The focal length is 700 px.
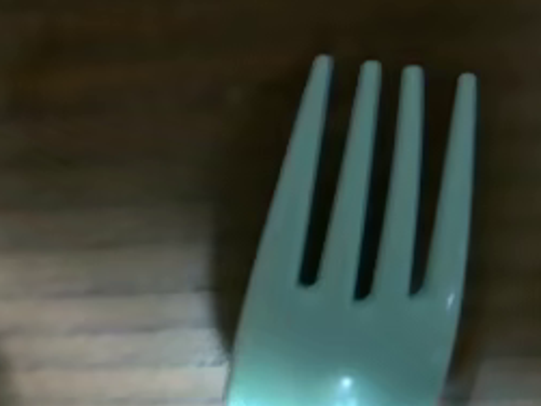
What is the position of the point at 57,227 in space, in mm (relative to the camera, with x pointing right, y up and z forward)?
(-26, -3, 82)

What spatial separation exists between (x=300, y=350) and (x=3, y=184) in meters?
0.04

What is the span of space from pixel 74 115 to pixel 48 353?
0.04 m

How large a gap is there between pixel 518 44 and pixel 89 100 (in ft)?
0.15

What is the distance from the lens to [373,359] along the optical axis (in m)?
0.08

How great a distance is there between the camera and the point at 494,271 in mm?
89

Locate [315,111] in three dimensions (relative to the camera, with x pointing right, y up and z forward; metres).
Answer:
(0.005, 0.009, 0.074)

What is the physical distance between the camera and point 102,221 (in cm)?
8.2

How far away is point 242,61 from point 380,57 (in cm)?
1.4

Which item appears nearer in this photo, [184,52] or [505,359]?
[184,52]

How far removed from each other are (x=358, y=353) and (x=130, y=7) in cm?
4.3

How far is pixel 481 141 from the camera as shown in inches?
3.15

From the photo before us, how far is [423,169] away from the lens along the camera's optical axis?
78 mm

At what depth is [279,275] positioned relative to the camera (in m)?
0.08

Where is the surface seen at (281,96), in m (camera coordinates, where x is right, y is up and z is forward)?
(0.001, 0.011, 0.076)

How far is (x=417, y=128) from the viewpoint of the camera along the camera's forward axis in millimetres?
74

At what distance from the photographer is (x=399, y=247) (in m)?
0.07

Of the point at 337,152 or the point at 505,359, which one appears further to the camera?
the point at 505,359

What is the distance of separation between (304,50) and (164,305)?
0.122 feet

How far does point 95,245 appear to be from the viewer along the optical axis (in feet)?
0.28
